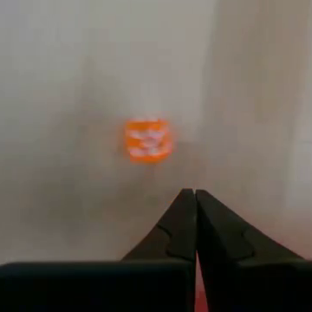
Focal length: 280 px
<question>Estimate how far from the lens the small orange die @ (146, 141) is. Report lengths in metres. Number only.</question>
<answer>0.109</answer>
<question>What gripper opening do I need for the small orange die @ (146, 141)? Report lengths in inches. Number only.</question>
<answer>0.8</answer>
